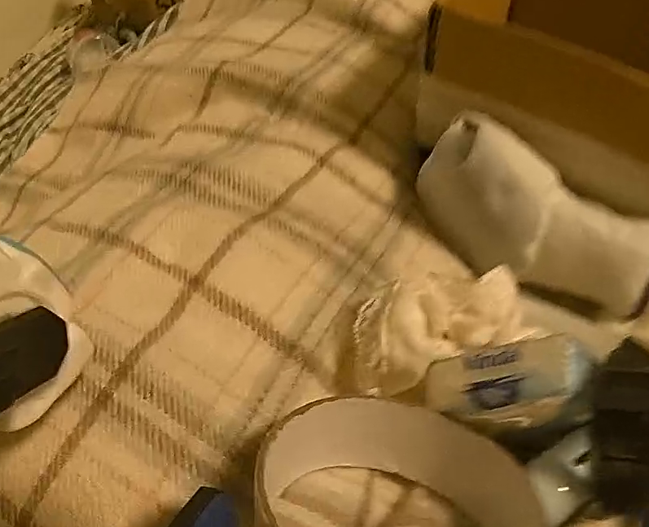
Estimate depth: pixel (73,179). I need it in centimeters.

27

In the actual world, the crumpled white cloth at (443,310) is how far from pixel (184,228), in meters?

0.11

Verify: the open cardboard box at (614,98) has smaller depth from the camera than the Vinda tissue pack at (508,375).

nope

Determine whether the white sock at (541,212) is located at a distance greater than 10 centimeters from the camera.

yep

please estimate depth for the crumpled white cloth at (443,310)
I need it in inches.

7

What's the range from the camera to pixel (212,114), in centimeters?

28

